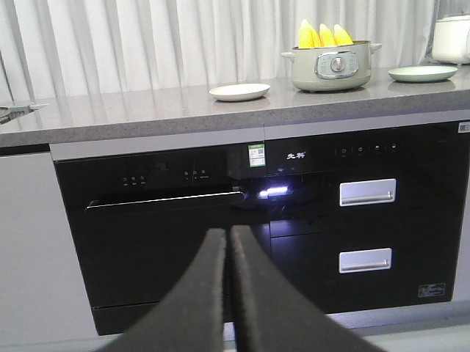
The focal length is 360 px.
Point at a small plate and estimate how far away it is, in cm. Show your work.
Location: (230, 95)
Opposite edges: (212, 95), (268, 89)
Size in pixels = √((268 - 212)² + (95 - 89)²) = 56 px
Physical size ≈ 18.2 cm
Distance from the camera = focal length · physical size / size in pixels = 360 · 18.2 / 56 = 117.0 cm
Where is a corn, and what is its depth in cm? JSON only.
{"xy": [341, 37], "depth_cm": 121.6}
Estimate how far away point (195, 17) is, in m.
1.485
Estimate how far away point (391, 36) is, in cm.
159.6
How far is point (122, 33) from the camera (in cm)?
149.3
